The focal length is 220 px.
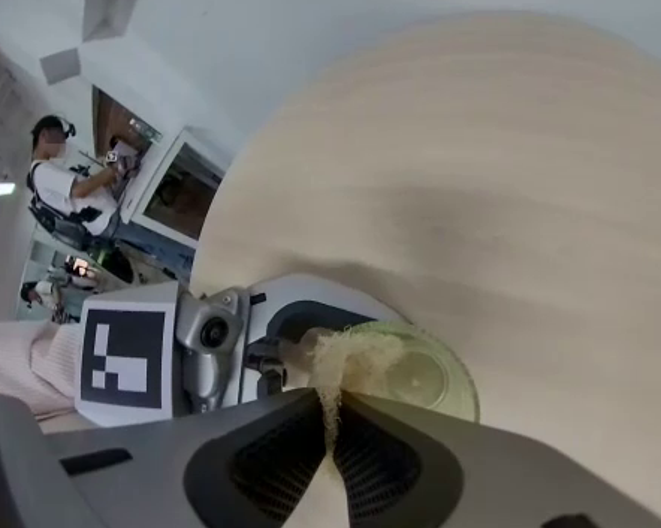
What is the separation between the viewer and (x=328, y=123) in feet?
1.124

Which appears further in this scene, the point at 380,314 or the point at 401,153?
the point at 401,153

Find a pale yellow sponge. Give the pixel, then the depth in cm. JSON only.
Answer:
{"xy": [337, 356], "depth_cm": 10.6}

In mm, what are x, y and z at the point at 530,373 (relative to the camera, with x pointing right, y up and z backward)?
(154, -83, -129)

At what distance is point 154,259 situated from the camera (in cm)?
134.7

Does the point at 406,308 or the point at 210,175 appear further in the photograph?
the point at 210,175

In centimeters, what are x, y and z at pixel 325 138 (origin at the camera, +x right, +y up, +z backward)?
(-0.8, 19.9, -33.2)

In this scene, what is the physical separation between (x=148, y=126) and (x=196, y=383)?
1.704 metres

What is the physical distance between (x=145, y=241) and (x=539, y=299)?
1.668 m

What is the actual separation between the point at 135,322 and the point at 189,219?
2.339 meters

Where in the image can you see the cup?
(419, 373)

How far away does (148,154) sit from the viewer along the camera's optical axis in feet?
3.775

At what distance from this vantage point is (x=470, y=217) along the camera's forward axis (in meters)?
0.193

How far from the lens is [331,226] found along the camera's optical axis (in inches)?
10.43

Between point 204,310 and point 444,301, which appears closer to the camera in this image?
point 204,310

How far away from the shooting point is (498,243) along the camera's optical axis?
174mm

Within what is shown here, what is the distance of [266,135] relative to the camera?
1.403 feet

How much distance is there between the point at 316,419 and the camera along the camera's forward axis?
0.091 metres

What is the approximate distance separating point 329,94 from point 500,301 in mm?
441
